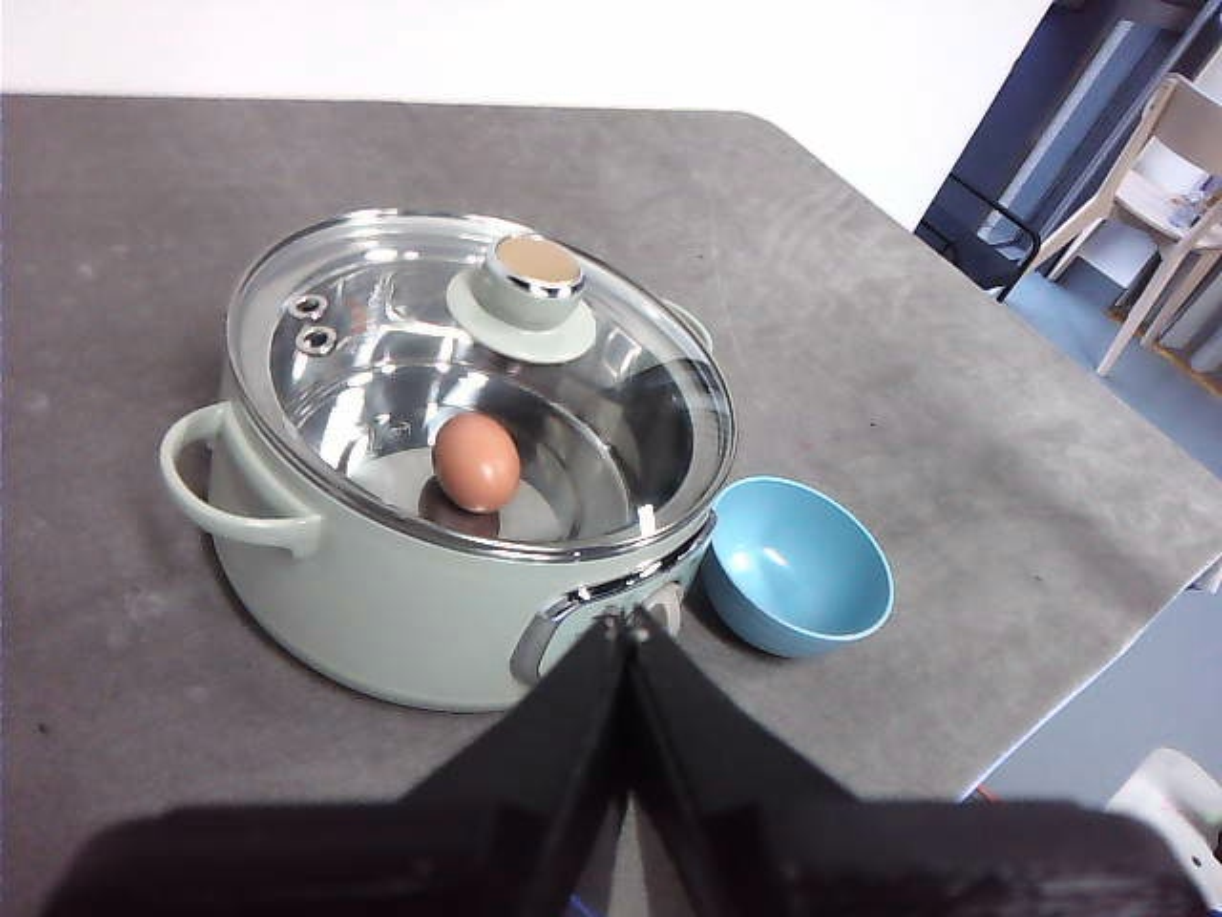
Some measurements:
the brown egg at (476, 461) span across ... 4.2 cm.
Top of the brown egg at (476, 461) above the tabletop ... 8.9 cm.
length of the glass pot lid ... 23.4 cm.
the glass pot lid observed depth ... 44.0 cm.
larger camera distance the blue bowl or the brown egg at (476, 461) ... The blue bowl.
